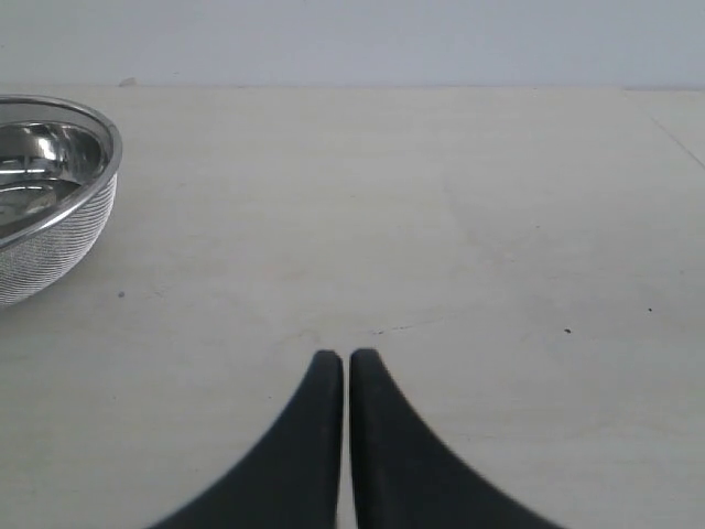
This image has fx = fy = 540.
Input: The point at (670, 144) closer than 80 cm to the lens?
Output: yes
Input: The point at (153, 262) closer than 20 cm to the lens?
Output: no
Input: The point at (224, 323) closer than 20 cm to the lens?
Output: no
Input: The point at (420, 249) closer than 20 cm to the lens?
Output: no
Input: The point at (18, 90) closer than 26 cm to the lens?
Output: no
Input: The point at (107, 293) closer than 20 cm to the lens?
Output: no
